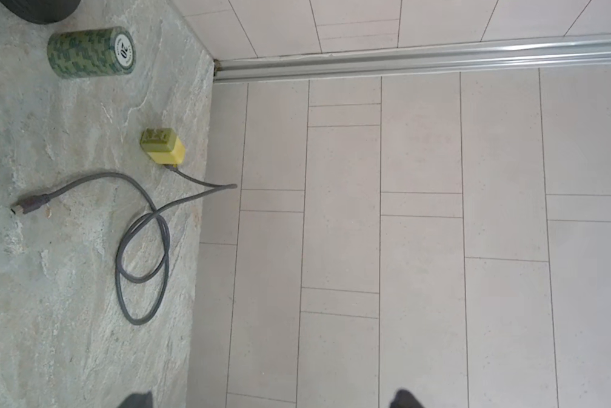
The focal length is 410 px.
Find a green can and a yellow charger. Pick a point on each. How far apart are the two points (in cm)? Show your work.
Green can: pixel (86, 53), depth: about 34.9 cm
Yellow charger: pixel (163, 144), depth: about 49.3 cm
Gap in the image plane: about 6.9 cm
Depth gap = 49.3 - 34.9 = 14.4 cm
Distance = sqrt(gap in the image plane^2 + depth gap^2) = sqrt(6.9^2 + 14.4^2) = 16.0 cm
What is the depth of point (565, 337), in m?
0.589
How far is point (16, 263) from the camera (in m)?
0.329
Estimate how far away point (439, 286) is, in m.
0.638
